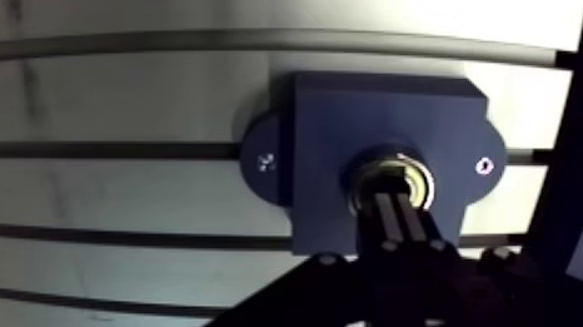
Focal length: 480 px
Operator: Guess how far pixel (95, 147) is from the lens. Tell me briefly.
Robot: I'd say 214mm.
Operator: What's the length of the vector from pixel (521, 247) to pixel (237, 248)? Tell me briefly.
Robot: It's about 153mm.
Operator: Depth check: is pixel (314, 203) in front of pixel (237, 248) from the camera's point of view?
Robot: Yes.
Operator: Which is closer to where the photo was taken from, pixel (378, 110) or pixel (68, 222)? Tell me briefly.
Robot: Pretty sure it's pixel (378, 110).
Operator: What's the camera's distance to pixel (507, 113)? Tell me briefly.
Robot: The camera is 202mm from pixel (507, 113).
Operator: i need the depth for pixel (521, 247)
Tell me briefly.
Robot: 239mm.
